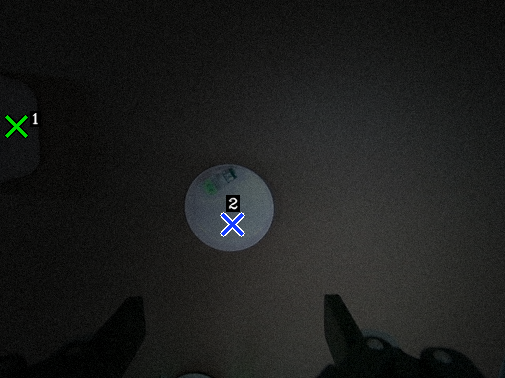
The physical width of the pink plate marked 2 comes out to 18.6 cm.
